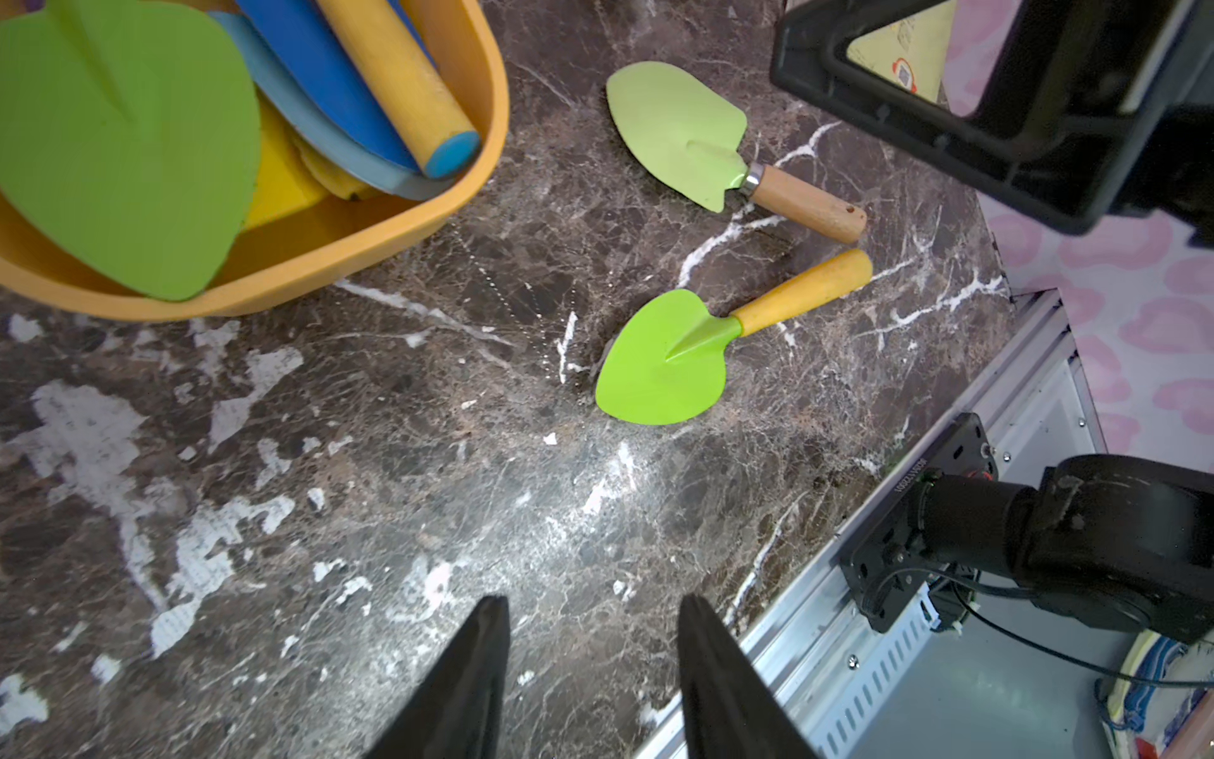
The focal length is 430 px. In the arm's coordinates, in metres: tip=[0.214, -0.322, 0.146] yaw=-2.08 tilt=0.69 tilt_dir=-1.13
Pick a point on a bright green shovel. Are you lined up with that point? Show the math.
Bright green shovel: pixel (662, 362)
Going straight down, the gripper lands at: (481, 503)
Gap right in the image ≈ 0.099 m
Gap up in the image ≈ 0.070 m
Image right, in the arm's axes = (cos(yaw), sin(yaw)) = (cos(-2.08), sin(-2.08)) = (-0.487, -0.873)
Image up, in the arm's axes = (-sin(yaw), cos(yaw)) = (0.873, -0.487)
Move = gap right × image right + gap up × image up = 0.099 × (-0.487, -0.873) + 0.070 × (0.873, -0.487) = (0.013, -0.121) m
Goal = tip + move = (0.214, -0.322) + (0.013, -0.121) = (0.227, -0.443) m
Distance to move = √(0.013² + (-0.121)²) = 0.122 m
Lined up (within 0.02 m)? 0.122 ≥ 0.02, so no
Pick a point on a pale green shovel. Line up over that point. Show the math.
Pale green shovel: pixel (684, 131)
Going straight down, the gripper lands at: (481, 503)
Gap right in the image ≈ 0.117 m
Gap up in the image ≈ 0.206 m
Image right, in the arm's axes = (cos(yaw), sin(yaw)) = (cos(-2.08), sin(-2.08)) = (-0.487, -0.873)
Image up, in the arm's axes = (-sin(yaw), cos(yaw)) = (0.873, -0.487)
Move = gap right × image right + gap up × image up = 0.117 × (-0.487, -0.873) + 0.206 × (0.873, -0.487) = (0.123, -0.202) m
Goal = tip + move = (0.214, -0.322) + (0.123, -0.202) = (0.337, -0.524) m
Distance to move = √(0.123² + (-0.202)²) = 0.237 m
Lined up already (within 0.02 m)? 0.237 ≥ 0.02, so no
